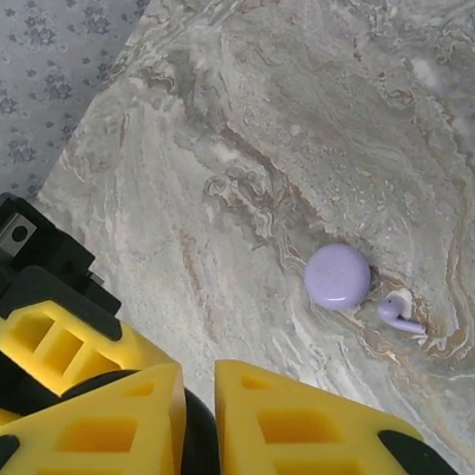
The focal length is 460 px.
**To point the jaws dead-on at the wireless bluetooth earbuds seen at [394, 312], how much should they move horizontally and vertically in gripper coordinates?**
Go 0.137 meters right and 0.125 meters down.

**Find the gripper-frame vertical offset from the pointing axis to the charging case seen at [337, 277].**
Move the gripper 0.117 meters down.

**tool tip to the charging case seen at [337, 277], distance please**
0.265 meters.

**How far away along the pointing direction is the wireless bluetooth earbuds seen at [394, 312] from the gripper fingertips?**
It's 0.182 meters.

